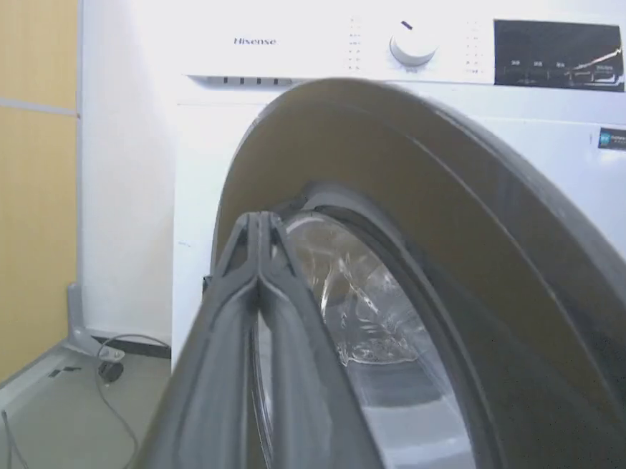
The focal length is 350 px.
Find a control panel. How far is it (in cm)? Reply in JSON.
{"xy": [554, 53], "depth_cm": 40.4}
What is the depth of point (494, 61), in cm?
41.6
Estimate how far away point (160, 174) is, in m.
1.054
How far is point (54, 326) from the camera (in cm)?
104.8
